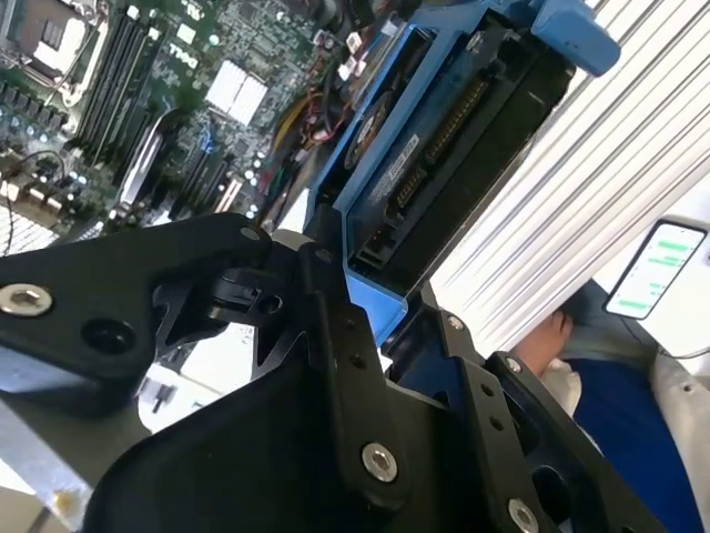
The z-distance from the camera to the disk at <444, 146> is 4.6 inches.
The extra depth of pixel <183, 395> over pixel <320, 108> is 10.4 inches.
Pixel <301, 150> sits 15.5 inches from the camera.
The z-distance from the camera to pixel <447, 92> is 4.7 inches.
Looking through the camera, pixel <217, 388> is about 15.3 inches away.
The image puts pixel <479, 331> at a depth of 22.4 inches.
